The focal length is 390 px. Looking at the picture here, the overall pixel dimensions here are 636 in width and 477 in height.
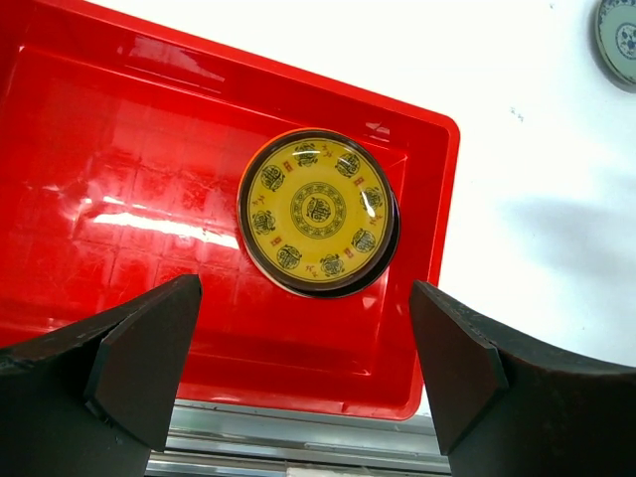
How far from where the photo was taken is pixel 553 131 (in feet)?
1.662

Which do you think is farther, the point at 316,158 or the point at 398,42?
the point at 398,42

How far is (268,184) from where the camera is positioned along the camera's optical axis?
1.189 feet

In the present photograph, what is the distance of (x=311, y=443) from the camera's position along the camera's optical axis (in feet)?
1.341

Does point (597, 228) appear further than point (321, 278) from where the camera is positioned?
Yes

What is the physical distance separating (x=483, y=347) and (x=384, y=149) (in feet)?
1.242

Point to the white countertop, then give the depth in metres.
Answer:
(517, 149), 0.490 metres

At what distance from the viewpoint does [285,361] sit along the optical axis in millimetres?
396

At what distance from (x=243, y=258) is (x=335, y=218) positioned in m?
0.100

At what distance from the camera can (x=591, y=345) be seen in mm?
504

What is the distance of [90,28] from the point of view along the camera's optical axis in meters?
0.319

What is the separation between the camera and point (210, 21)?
402 millimetres

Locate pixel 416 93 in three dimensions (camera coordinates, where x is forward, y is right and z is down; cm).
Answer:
(45.8, 11.6, -17.5)

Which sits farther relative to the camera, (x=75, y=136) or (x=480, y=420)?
(x=75, y=136)

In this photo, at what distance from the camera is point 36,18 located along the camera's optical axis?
0.318 meters

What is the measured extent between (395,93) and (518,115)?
0.565ft

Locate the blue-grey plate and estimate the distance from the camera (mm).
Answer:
[618,40], 540 mm

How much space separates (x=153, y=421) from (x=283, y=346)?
29.2cm

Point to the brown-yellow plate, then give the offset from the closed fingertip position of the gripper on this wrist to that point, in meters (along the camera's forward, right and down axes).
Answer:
(318,211), offset (0.224, 0.007, -0.046)

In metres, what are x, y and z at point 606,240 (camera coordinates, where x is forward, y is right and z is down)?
(0.520, 0.389, -0.002)

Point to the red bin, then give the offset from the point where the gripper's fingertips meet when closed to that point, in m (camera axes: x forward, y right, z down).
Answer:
(129, 199), offset (0.218, -0.172, -0.057)
